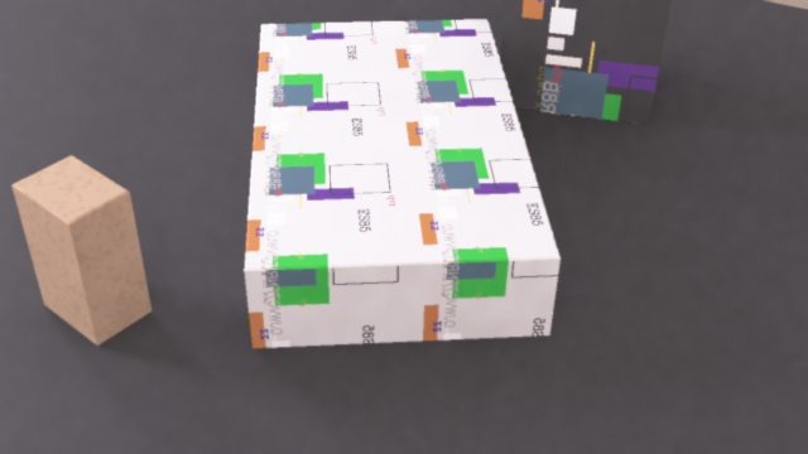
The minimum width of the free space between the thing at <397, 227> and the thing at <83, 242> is 48 mm.
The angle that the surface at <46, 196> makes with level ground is 1 degree.
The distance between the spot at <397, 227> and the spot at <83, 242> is 133 mm.
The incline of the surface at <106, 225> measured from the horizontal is 90 degrees.
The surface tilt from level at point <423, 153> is 0 degrees.
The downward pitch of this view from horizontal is 38 degrees.
